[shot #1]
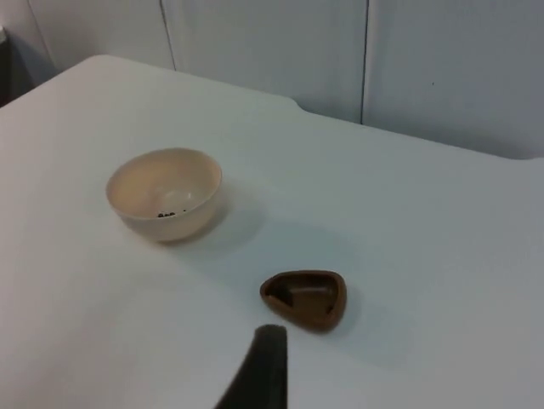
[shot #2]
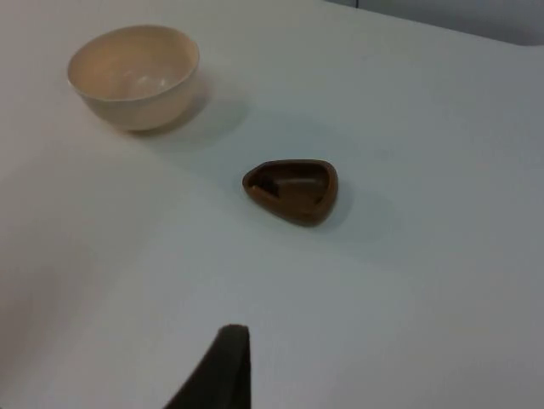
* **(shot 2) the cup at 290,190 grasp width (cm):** 9.0
